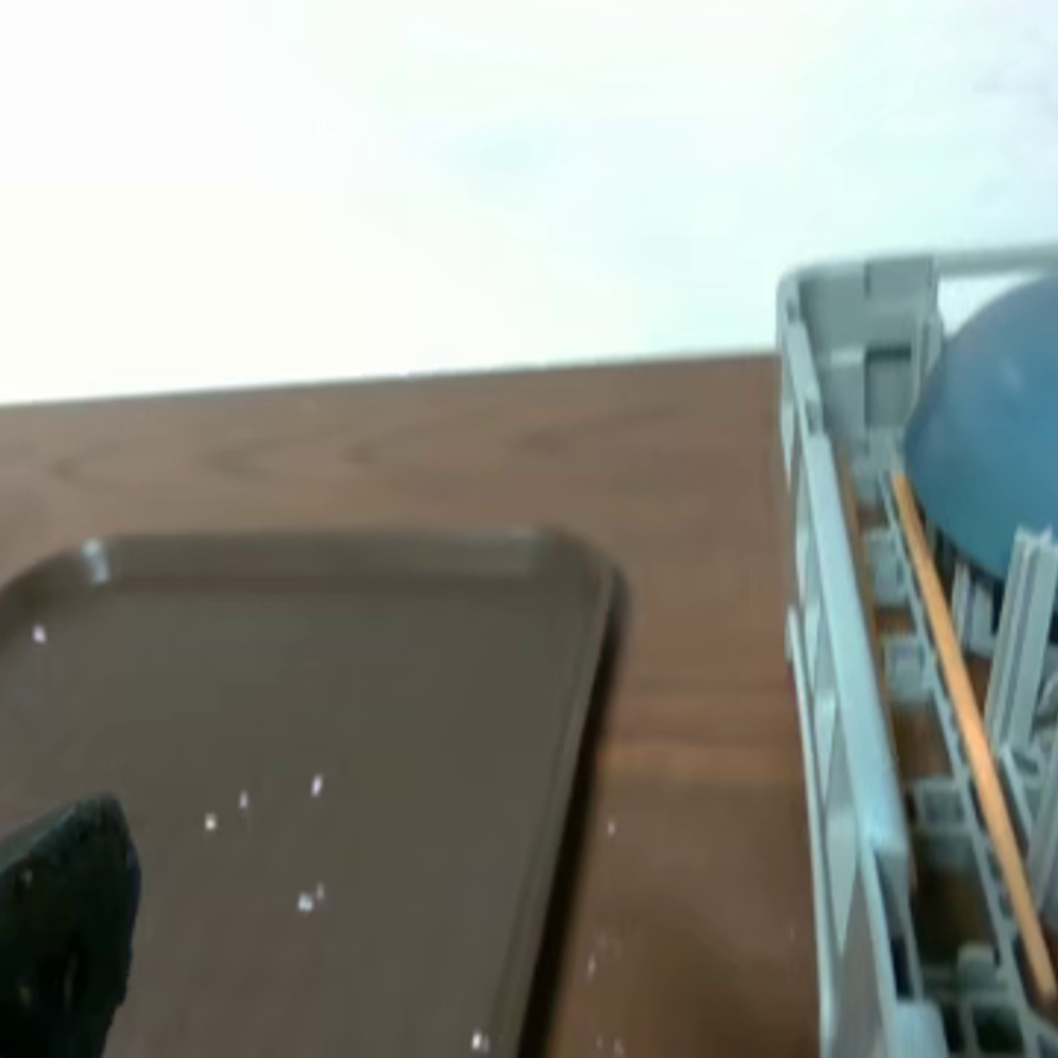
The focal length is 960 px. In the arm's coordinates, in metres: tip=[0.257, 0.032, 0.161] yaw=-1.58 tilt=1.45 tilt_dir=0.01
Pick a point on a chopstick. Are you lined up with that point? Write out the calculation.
Chopstick: pixel (944, 642)
Spot straight below the gripper: below the picture
Offset right in the picture ≈ 0.101 m
Offset up in the picture ≈ 0.197 m
Picture right, in the arm's axes = (cos(yaw), sin(yaw)) = (cos(-1.58), sin(-1.58)) = (-0.009, -1.000)
Picture up, in the arm's axes = (-sin(yaw), cos(yaw)) = (1.000, -0.009)
Move = offset right · picture right + offset up · picture up = 0.101 · (-0.009, -1.000) + 0.197 · (1.000, -0.009) = (0.196, -0.103) m
New position = tip + move = (0.257, 0.032) + (0.196, -0.103) = (0.453, -0.071) m
Distance to move = √(0.196² + (-0.103)²) = 0.221 m
Lined up (within 0.02 m)? 0.221 ≥ 0.02, so no
